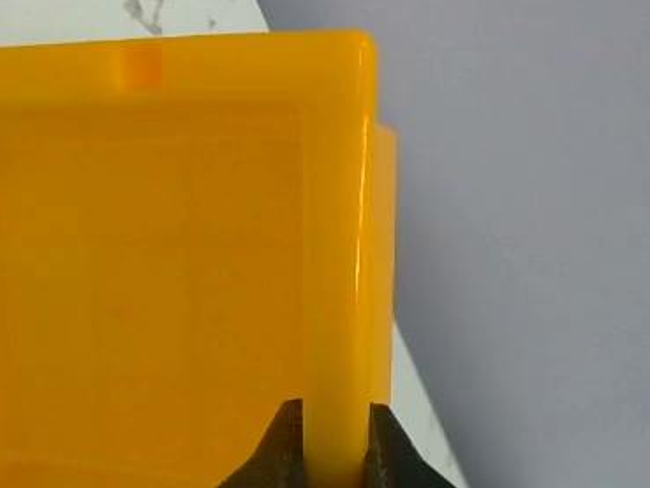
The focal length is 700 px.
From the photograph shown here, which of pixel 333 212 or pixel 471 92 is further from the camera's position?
pixel 471 92

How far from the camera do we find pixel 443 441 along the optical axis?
534mm

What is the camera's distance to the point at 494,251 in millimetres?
474

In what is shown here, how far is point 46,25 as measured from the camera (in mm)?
323

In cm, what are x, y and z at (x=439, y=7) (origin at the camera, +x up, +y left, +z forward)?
(13.7, -6.7, 41.9)

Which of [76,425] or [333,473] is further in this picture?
[76,425]

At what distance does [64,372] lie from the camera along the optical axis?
0.204m

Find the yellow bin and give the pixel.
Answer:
[85, 270]

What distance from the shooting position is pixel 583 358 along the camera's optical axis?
1.576 ft

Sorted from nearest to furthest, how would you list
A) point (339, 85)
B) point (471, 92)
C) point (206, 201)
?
point (339, 85), point (206, 201), point (471, 92)

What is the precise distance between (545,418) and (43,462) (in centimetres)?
40.6

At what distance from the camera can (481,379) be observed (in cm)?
52.4

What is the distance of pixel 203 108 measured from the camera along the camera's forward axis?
0.372ft

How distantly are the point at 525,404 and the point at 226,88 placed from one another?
46.6 centimetres

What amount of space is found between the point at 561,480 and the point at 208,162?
0.458 metres

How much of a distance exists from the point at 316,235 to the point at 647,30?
1.104 ft

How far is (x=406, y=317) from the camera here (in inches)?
20.71

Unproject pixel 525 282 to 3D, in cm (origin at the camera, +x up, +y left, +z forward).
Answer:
(-2.7, -13.9, 47.4)
